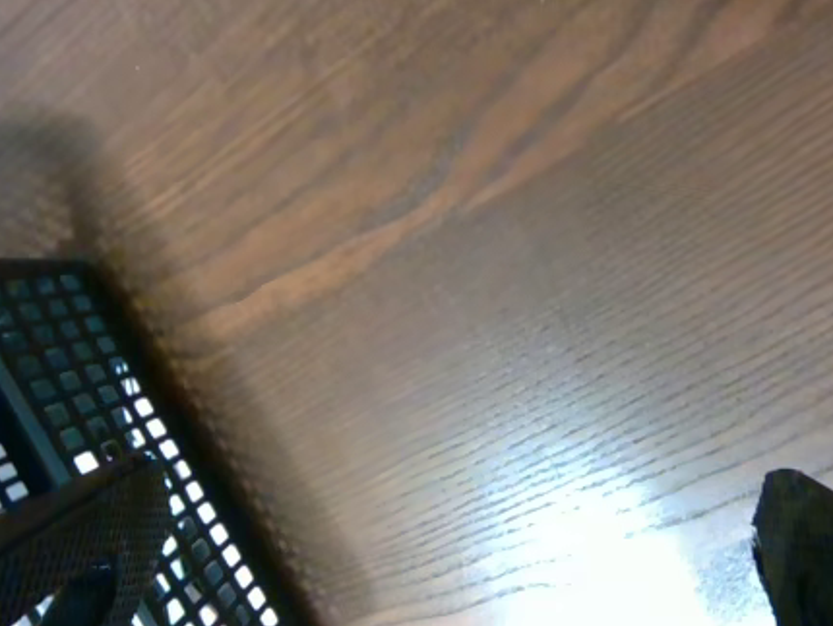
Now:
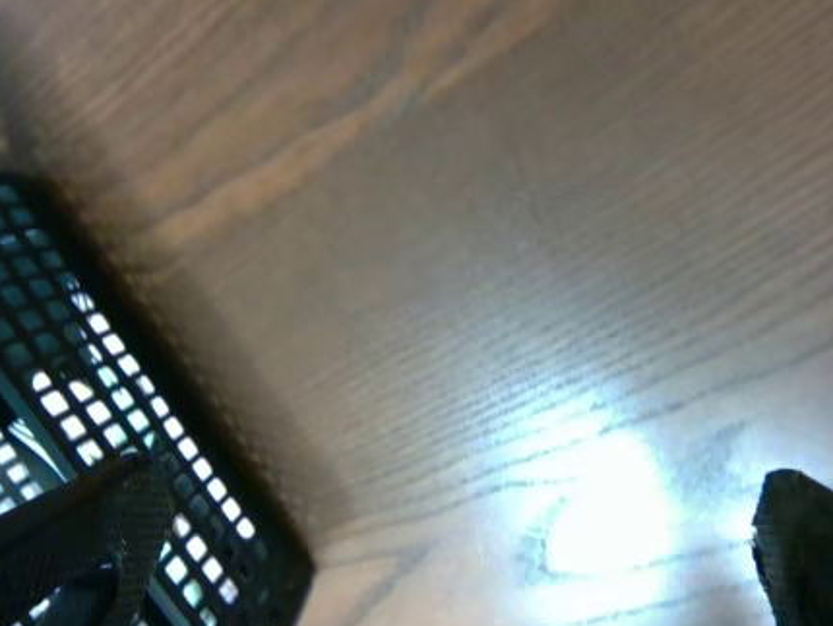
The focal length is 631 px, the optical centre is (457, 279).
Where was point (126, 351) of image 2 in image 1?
[167, 435]
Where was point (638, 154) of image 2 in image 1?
[663, 270]
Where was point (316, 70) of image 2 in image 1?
[365, 181]
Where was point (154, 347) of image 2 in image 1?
[193, 431]
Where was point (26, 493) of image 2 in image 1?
hidden
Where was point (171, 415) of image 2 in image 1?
[205, 499]
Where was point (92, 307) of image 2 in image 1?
[138, 390]
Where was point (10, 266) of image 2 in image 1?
[69, 351]
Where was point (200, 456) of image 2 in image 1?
[230, 541]
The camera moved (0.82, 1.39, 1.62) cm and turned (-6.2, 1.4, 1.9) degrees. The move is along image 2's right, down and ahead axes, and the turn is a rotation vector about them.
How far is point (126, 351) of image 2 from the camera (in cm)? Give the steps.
Same point in image 1: (167, 435)
Lens distortion: small
Corrected for the turn = (167, 435) rotated by (6.2, -1.4, -1.9) degrees = (159, 375)
Shift in x = 159 - 126 = 33 px
Pixels from centre = 159 - 457 = -298 px
Depth = (focal length · move right - pixels from centre · move ahead) / shift = (631 · 0.82 - (-298) · 1.62) / 33 = (517.42 - (-482.76)) / 33 = 1000.18 / 33 = 30.3 cm
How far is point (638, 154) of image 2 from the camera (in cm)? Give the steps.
Same point in image 1: (663, 270)
Lens distortion: small
Corrected for the turn = (663, 270) rotated by (6.2, -1.4, -1.9) degrees = (646, 195)
Shift in y = 195 - 154 = 41 px
Pixels from centre = 195 - 279 = -84 px
Depth = (focal length · move down - pixels from centre · move ahead) / shift = (631 · 1.39 - (-84) · 1.62) / 41 = (877.09 - (-136.08)) / 41 = 1013.17 / 41 = 24.7 cm
